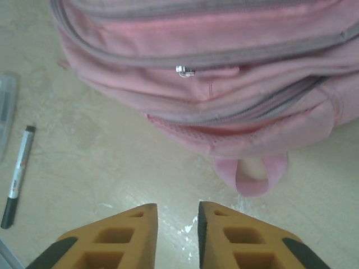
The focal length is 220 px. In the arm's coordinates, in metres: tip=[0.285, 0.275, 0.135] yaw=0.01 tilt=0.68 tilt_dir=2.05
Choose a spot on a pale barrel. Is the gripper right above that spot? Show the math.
Pale barrel: pixel (17, 176)
Spot straight below the gripper: (226, 189)
Offset right in the picture ≈ -0.282 m
Offset up in the picture ≈ 0.007 m
Picture right, in the arm's axes = (cos(yaw), sin(yaw)) = (cos(0.01), sin(0.01)) = (1.000, 0.010)
Picture up, in the arm's axes = (-sin(yaw), cos(yaw)) = (-0.010, 1.000)
Move = offset right * picture right + offset up * picture up = -0.282 * (1.000, 0.010) + 0.007 * (-0.010, 1.000) = (-0.282, 0.004) m
New position = tip + move = (0.285, 0.275) + (-0.282, 0.004) = (0.003, 0.279) m
Length of the move = sqrt((-0.282)^2 + 0.004^2) = 0.282 m
Lined up (within 0.02 m)? 0.282 >= 0.02, so no
